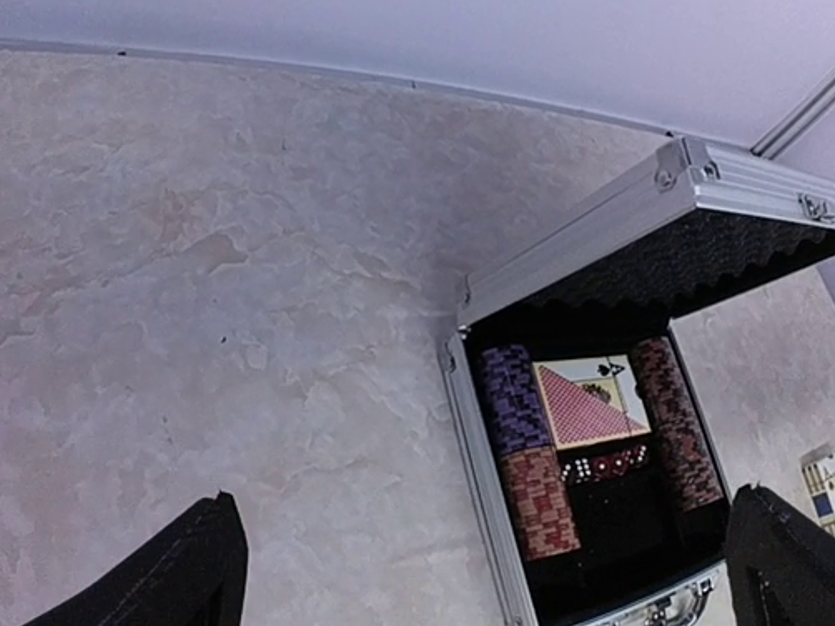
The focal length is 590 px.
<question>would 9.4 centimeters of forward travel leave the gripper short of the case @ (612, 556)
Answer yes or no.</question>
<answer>Yes.</answer>
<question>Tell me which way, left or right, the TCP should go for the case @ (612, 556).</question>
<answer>Right.</answer>
